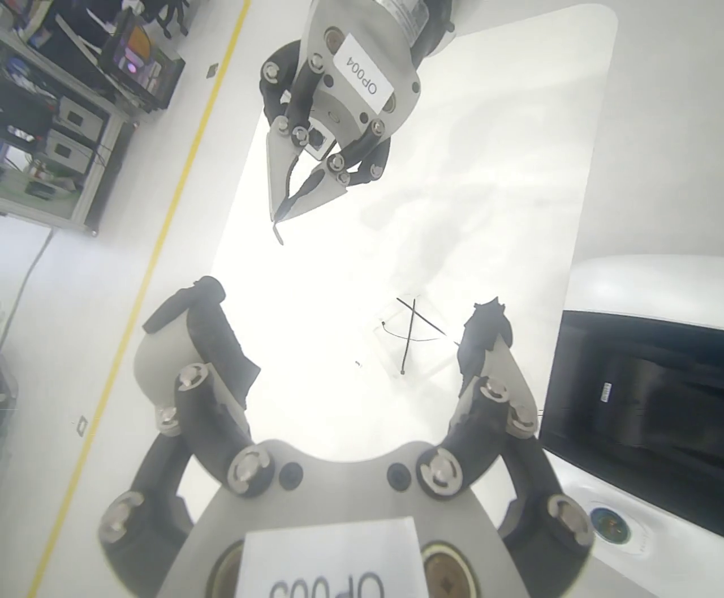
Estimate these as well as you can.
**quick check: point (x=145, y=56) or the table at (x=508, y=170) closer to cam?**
table at (x=508, y=170)

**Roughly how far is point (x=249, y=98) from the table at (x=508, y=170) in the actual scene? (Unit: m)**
2.1

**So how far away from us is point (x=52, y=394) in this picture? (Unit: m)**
2.2

